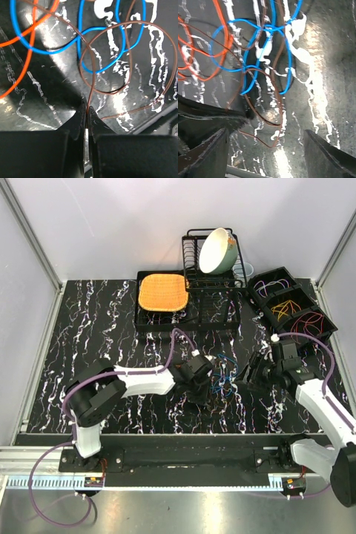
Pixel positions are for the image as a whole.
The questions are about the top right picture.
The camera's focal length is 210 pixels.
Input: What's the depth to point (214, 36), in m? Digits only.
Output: 0.263
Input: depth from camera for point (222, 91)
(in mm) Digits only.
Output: 291
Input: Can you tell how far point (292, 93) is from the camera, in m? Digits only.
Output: 0.229
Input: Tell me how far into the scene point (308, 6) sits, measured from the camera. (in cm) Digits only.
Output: 18.9
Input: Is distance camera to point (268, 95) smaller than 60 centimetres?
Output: Yes.
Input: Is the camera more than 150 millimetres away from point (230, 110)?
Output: Yes.
